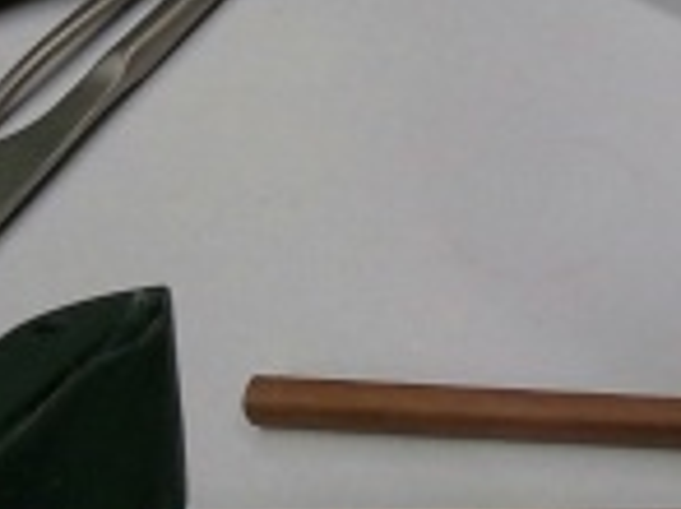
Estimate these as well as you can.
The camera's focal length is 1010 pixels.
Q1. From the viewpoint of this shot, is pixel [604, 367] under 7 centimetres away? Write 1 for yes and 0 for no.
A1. 0

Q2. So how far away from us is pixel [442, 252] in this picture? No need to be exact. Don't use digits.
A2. Nineteen centimetres.

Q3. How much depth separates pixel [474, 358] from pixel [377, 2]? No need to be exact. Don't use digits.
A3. Nine centimetres.

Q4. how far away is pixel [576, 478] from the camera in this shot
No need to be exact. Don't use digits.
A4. Fifteen centimetres.

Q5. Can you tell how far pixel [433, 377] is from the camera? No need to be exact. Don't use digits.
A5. Seventeen centimetres.

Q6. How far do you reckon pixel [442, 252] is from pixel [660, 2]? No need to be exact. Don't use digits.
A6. Nine centimetres.

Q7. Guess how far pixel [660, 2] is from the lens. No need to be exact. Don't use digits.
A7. Twenty-three centimetres.

